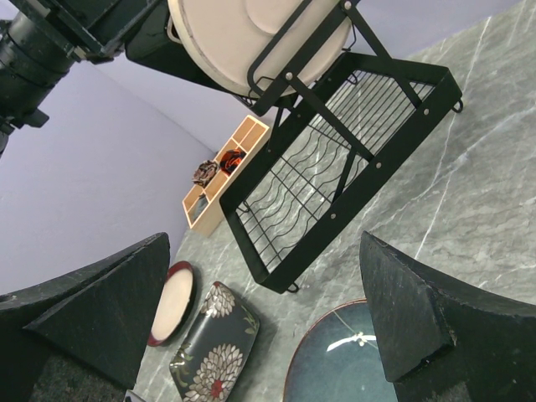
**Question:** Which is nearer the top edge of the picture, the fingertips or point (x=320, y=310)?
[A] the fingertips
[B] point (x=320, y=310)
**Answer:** A

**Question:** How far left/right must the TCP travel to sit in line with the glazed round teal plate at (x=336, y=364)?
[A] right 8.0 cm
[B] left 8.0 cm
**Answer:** A

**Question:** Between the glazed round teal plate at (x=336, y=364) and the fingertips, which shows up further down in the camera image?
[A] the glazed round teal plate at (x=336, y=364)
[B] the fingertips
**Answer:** A

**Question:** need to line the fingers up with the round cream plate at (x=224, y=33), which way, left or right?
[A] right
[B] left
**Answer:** B

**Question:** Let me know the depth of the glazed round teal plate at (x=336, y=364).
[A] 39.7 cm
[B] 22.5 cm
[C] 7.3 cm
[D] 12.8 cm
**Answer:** A

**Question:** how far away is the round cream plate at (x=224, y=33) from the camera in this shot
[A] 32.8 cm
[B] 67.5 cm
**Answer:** A

